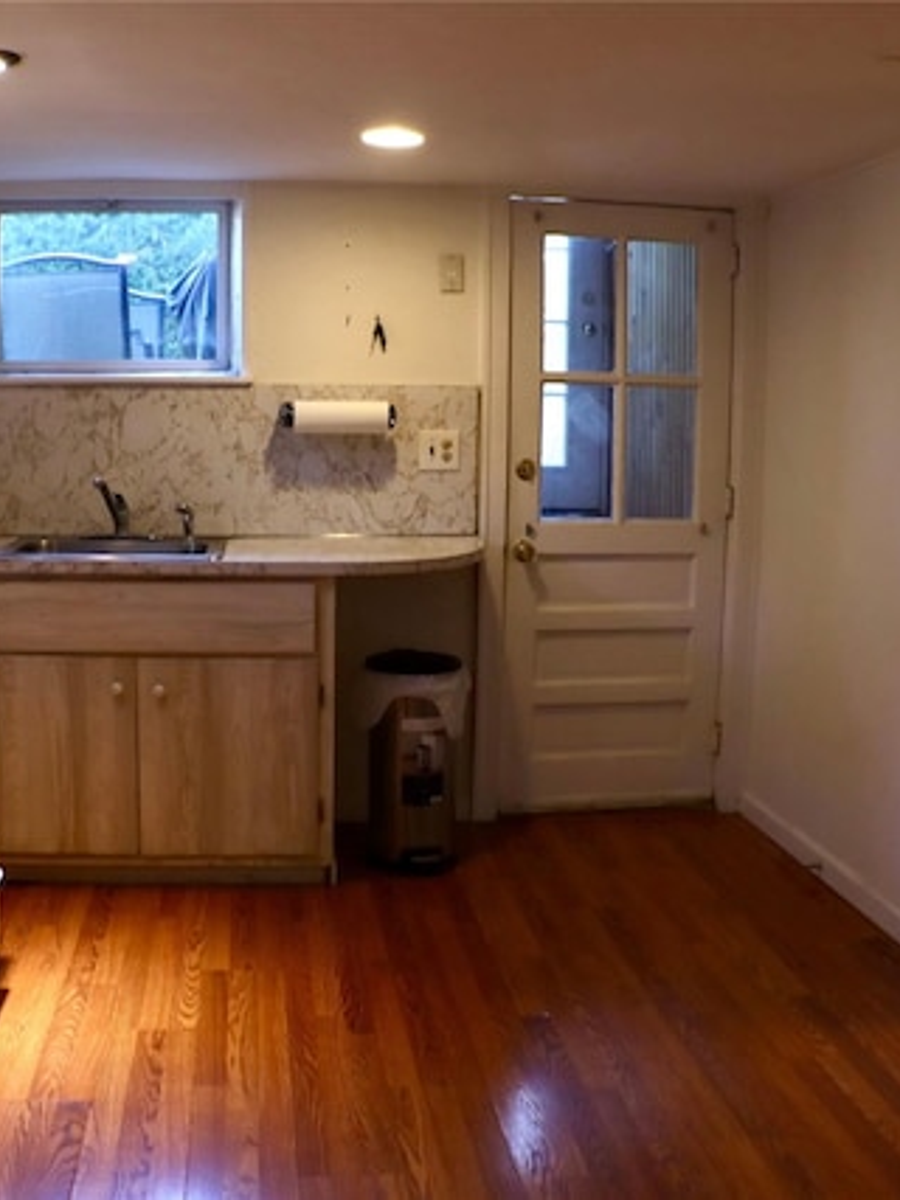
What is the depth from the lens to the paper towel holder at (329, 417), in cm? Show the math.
Opposite edges: (277, 416), (396, 417)
Physical size across the view: about 36.5 cm
Size in the image = sqrt((396 - 277)^2 + (417 - 416)^2) = 119 px
Focal length: about 1300 px
Distance from the camera = focal length * physical size / size in the image = 1300 * 36.5 / 119 = 398.7 cm
